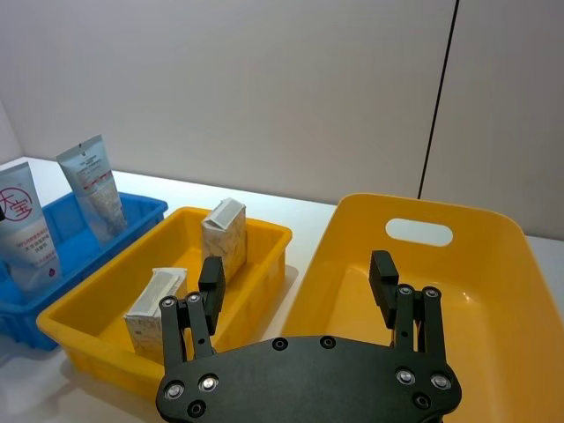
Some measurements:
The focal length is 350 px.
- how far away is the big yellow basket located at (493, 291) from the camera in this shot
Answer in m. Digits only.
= 0.411
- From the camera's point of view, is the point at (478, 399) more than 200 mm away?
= Yep.
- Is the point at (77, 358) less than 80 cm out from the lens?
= Yep.
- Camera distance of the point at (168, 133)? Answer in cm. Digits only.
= 71.8
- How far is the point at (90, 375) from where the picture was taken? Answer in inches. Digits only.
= 14.1
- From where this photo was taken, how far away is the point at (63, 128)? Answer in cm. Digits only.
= 79.6
